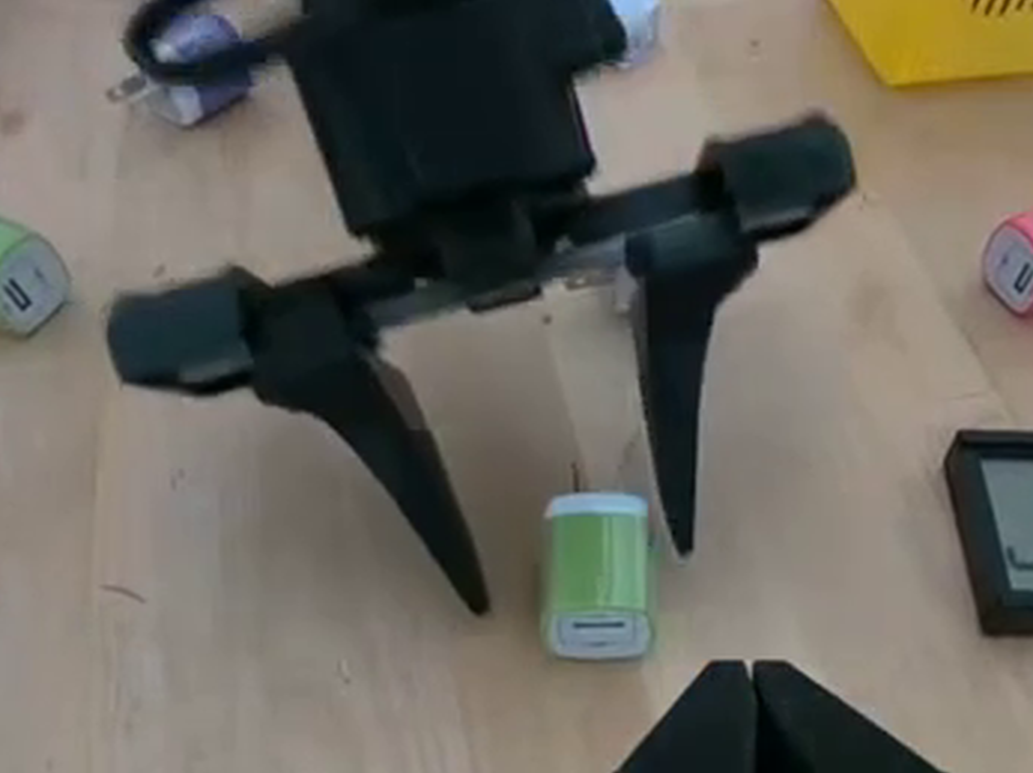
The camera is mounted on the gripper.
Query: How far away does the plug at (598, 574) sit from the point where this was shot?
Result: 23.9 centimetres, roughly.
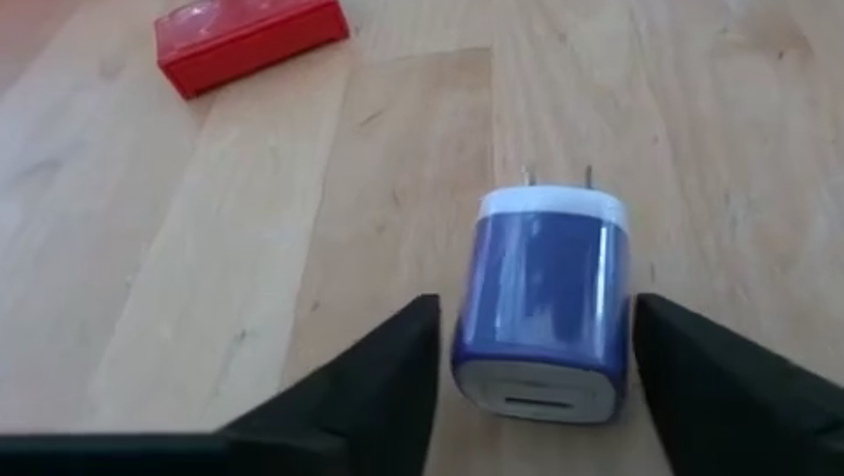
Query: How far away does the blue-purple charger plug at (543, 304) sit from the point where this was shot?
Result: 9.0 centimetres, roughly.
